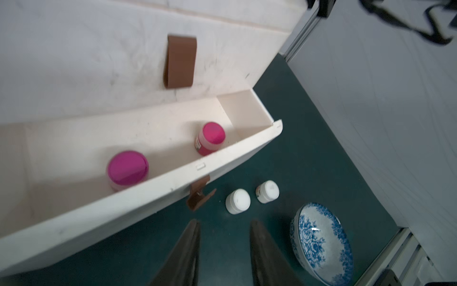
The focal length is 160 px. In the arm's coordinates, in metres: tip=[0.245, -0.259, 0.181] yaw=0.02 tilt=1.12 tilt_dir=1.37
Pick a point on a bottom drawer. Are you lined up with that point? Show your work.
Bottom drawer: pixel (72, 222)
Spot straight below the gripper: (175, 245)
Offset right in the picture: about -0.078 m
Offset up in the picture: about 0.001 m
Picture right, in the arm's axes = (cos(yaw), sin(yaw)) = (cos(0.02), sin(0.02)) = (1.000, 0.020)
Picture up, in the arm's axes = (-sin(yaw), cos(yaw)) = (-0.020, 1.000)
Move = offset right * picture right + offset up * picture up = -0.078 * (1.000, 0.020) + 0.001 * (-0.020, 1.000) = (-0.078, -0.001) m
New position = tip + move = (0.245, -0.259) + (-0.078, -0.001) = (0.167, -0.260) m
Distance to move = sqrt((-0.078)^2 + (-0.001)^2) = 0.078 m
Lined up (within 0.02 m)? 0.078 >= 0.02, so no
